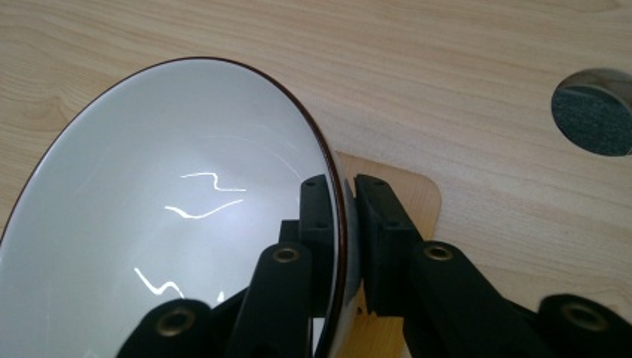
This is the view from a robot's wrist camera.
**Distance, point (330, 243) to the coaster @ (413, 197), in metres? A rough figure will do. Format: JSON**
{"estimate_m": 0.10}

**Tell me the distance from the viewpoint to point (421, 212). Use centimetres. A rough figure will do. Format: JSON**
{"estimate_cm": 16}

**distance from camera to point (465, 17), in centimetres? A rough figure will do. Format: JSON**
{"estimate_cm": 19}

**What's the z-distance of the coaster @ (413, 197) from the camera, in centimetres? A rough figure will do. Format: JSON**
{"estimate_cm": 16}

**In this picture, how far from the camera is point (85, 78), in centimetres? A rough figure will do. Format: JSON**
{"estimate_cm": 22}

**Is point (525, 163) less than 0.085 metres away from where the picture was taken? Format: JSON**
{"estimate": false}

